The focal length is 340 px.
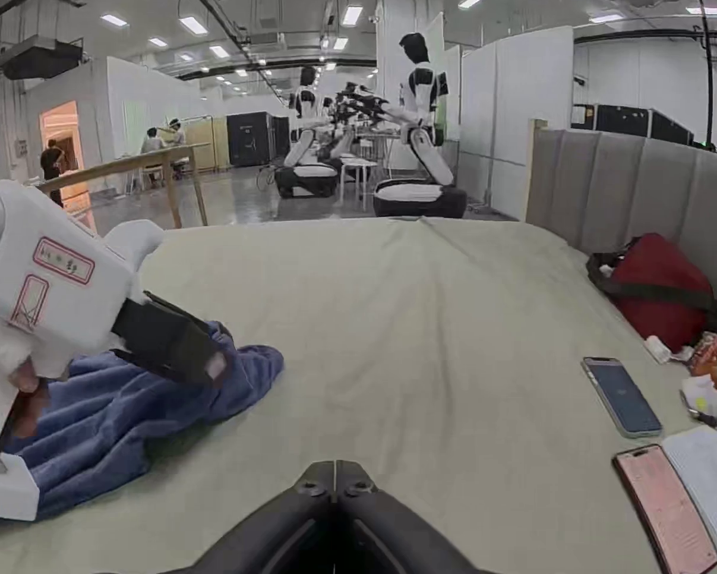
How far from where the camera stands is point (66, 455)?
0.678 ft

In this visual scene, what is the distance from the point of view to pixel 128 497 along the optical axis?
8.08 inches

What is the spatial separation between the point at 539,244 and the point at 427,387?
0.694 meters

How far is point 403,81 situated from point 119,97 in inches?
246.27

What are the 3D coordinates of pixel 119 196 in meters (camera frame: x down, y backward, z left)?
(-1.921, -5.428, 4.660)

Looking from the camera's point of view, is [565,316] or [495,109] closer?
[565,316]

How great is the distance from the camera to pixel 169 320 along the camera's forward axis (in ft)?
0.722

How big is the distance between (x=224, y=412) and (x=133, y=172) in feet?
23.786

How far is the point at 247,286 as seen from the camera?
593mm

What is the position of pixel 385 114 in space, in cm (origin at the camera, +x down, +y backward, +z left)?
(-127.1, -230.0, -21.3)

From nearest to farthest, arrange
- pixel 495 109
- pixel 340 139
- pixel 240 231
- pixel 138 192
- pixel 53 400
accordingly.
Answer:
pixel 53 400 < pixel 240 231 < pixel 495 109 < pixel 340 139 < pixel 138 192

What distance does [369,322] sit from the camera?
1.581ft

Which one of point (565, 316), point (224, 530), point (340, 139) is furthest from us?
point (340, 139)

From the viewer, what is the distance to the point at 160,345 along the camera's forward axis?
0.215m

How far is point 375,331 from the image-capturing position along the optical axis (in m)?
0.461

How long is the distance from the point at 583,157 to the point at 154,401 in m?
1.052

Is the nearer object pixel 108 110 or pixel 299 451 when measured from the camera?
pixel 299 451

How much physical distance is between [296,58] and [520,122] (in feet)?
21.268

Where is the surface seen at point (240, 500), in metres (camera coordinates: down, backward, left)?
(0.171, -0.223, 0.094)

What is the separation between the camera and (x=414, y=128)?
2.316 m

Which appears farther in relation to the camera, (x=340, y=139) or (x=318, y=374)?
(x=340, y=139)

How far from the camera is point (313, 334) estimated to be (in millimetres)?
452

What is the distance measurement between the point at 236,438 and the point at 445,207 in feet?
7.760
